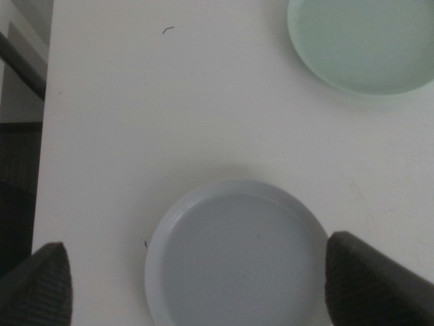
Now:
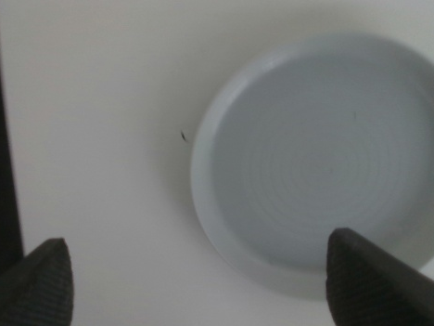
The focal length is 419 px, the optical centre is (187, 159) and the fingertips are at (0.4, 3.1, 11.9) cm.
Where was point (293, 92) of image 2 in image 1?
[216, 216]
